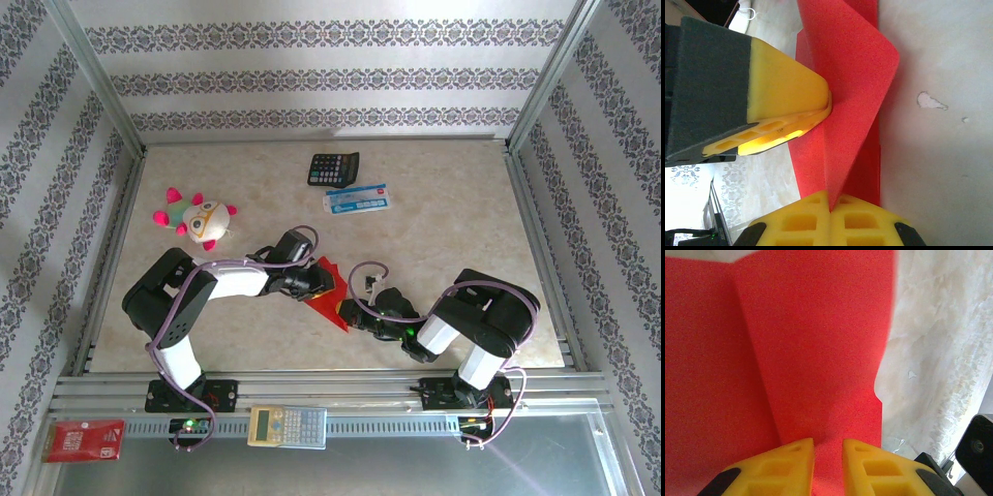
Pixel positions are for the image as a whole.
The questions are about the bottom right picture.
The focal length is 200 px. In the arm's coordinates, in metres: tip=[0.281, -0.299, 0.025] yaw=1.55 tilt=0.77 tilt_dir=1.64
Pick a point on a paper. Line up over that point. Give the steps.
Paper: pixel (808, 342)
Spot straight below the gripper: (815, 439)
Error right in the picture ≈ -0.001 m
Error up in the picture ≈ 0.049 m
Picture right, in the arm's axes = (cos(yaw), sin(yaw)) = (cos(1.55), sin(1.55)) = (0.021, 1.000)
Picture up, in the arm's axes = (-sin(yaw), cos(yaw)) = (-1.000, 0.021)
Move = error right × picture right + error up × picture up = -0.001 × (0.021, 1.000) + 0.049 × (-1.000, 0.021) = (-0.049, 0.000) m
Target = tip + move = (0.281, -0.299) + (-0.049, 0.000) = (0.232, -0.299) m
Length of the move = √((-0.049)² + 0.000²) = 0.049 m
Already lined up (within 0.02 m)? 0.049 ≥ 0.02, so no
